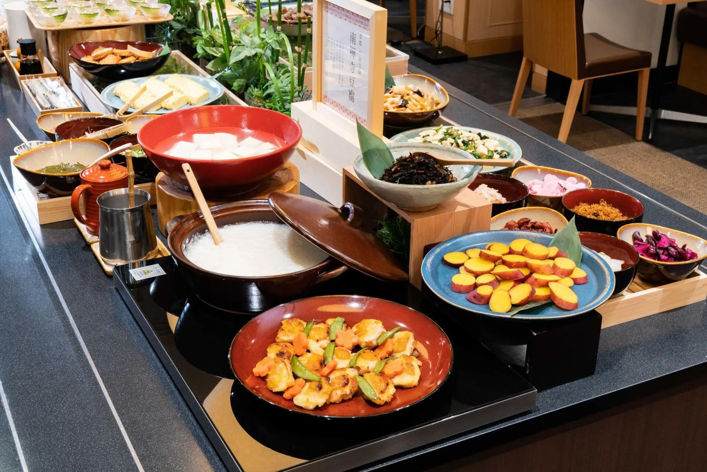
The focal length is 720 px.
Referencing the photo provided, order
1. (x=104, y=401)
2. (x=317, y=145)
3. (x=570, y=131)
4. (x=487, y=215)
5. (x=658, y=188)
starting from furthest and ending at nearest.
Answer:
(x=570, y=131), (x=658, y=188), (x=317, y=145), (x=487, y=215), (x=104, y=401)

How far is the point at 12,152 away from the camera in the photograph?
1.88 metres

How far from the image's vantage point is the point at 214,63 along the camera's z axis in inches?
86.2

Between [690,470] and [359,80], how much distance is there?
3.01 feet

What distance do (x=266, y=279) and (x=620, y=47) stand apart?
135 inches

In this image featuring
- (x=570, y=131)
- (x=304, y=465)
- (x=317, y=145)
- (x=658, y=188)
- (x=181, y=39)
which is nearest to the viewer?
(x=304, y=465)

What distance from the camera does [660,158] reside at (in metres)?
3.99

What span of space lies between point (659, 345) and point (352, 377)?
51 cm

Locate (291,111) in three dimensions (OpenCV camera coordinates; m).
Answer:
(-0.14, -0.29, 1.68)

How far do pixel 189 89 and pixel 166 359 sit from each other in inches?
45.5

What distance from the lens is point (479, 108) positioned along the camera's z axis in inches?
85.8

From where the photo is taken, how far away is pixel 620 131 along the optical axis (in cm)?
437

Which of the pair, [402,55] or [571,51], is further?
[571,51]

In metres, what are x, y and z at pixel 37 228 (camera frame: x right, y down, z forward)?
(-0.65, -0.02, 1.50)

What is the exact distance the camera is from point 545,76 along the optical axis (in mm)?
4969

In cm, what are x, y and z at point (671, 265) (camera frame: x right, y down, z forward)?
(51, 5, 117)

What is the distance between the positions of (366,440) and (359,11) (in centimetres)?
81

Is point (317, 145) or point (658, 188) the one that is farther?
point (658, 188)

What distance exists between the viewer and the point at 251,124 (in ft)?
5.24

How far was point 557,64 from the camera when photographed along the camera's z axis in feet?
12.5

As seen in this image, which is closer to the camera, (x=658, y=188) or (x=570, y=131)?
(x=658, y=188)

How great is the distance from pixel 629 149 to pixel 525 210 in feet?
10.1

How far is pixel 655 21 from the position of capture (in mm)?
4668
